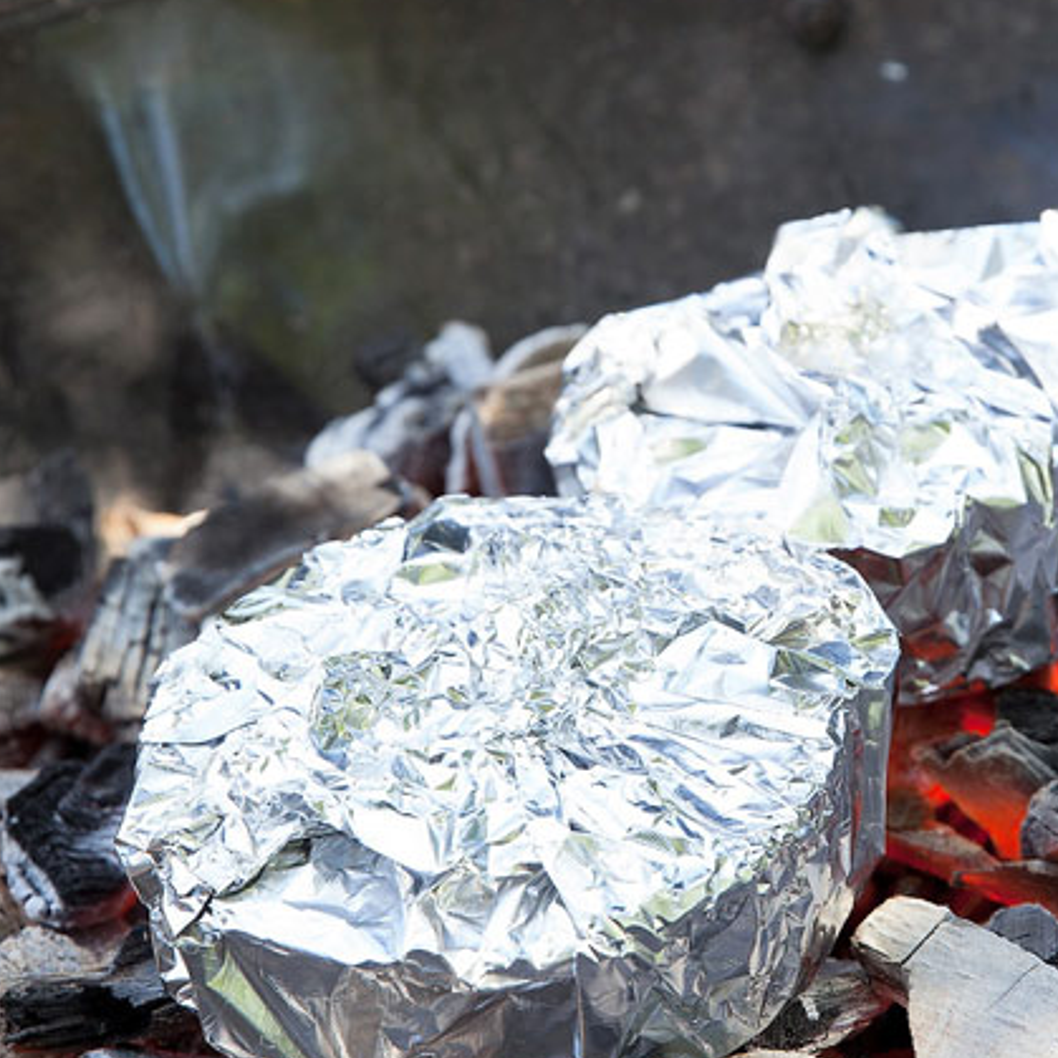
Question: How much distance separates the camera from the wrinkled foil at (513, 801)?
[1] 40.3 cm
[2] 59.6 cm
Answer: 2

